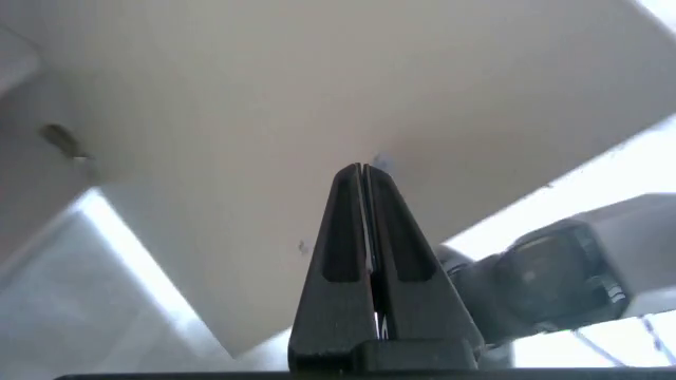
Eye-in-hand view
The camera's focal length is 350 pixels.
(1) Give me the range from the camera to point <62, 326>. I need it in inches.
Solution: Seen from the camera, point <62, 326> lies at a depth of 23.3 in.
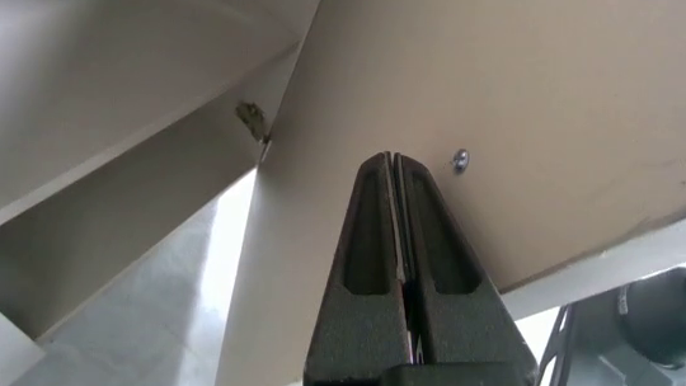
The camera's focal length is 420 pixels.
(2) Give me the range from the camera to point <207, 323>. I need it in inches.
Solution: Seen from the camera, point <207, 323> lies at a depth of 28.0 in.
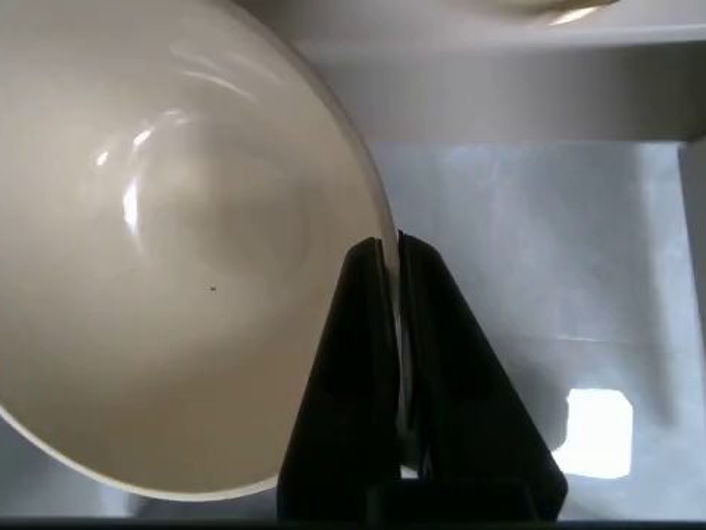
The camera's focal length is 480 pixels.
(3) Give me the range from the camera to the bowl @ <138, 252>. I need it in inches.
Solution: Seen from the camera, the bowl @ <138, 252> lies at a depth of 7.2 in.
